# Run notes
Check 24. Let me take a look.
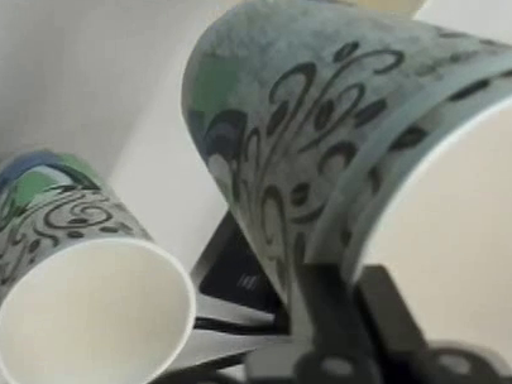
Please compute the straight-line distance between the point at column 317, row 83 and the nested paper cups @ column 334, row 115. Roughly 1.5 centimeters
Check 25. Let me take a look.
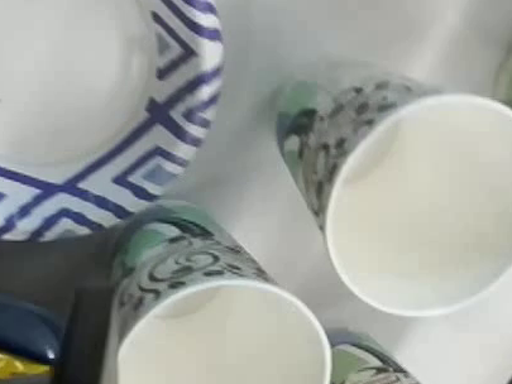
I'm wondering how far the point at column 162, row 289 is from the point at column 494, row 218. Roughly 13.4 centimeters
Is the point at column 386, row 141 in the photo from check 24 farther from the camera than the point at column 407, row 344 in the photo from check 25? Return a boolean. False
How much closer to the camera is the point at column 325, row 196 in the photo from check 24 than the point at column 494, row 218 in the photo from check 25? 20.0 centimeters
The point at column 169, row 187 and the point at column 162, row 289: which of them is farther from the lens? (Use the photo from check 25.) The point at column 169, row 187
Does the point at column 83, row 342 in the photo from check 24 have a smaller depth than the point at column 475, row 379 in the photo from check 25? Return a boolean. True
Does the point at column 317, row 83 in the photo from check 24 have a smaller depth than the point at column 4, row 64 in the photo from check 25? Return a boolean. True
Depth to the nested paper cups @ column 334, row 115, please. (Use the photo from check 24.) Roughly 18.4 centimeters
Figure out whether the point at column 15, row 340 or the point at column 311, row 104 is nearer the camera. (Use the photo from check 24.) The point at column 311, row 104
